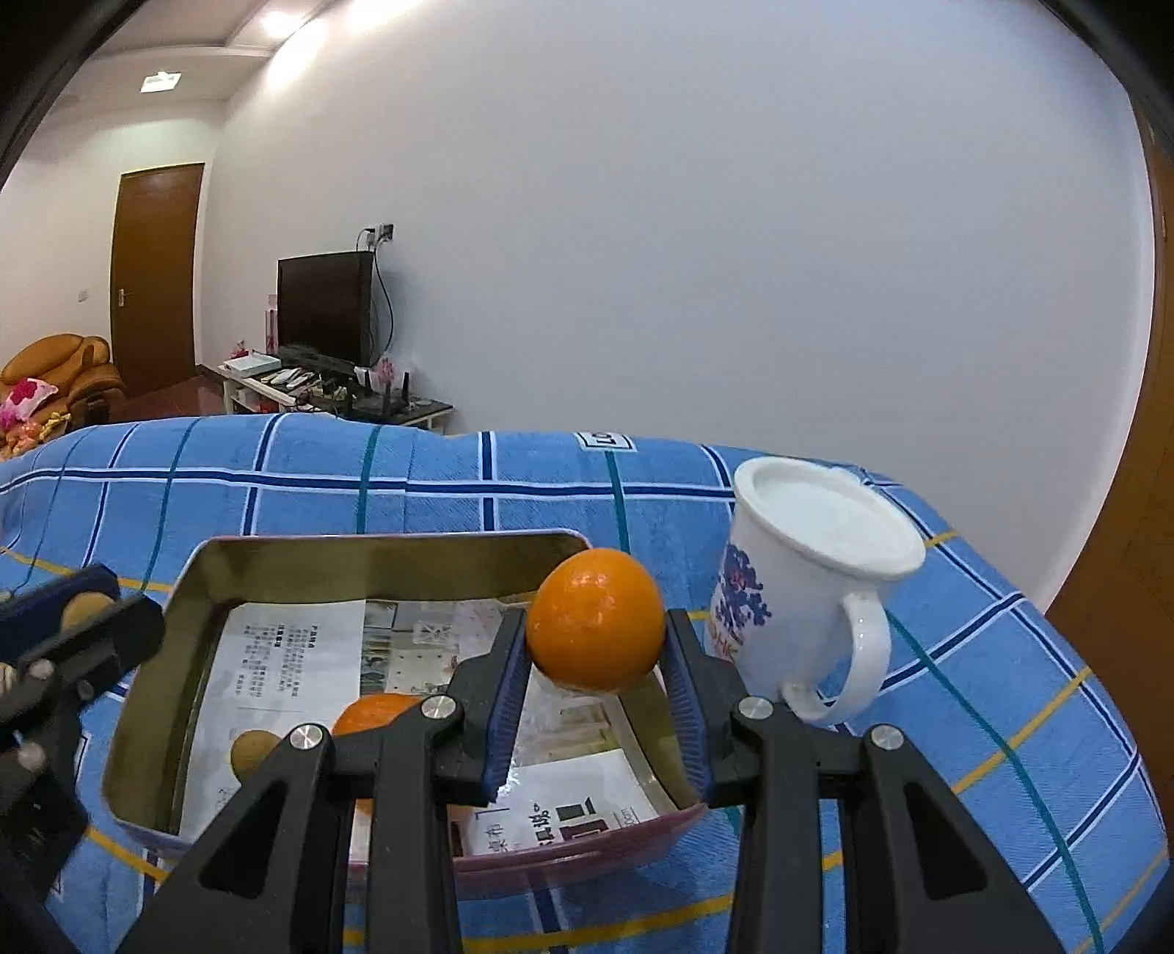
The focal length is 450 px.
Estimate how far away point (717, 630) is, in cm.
21.1
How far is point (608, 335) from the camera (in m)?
1.146
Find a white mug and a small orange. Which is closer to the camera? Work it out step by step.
White mug: at (817, 548), depth ≈ 15.2 cm
Small orange: at (596, 614), depth ≈ 10.1 cm
Compare the depths: 10.1 < 15.2
Answer: small orange
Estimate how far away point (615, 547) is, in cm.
26.0
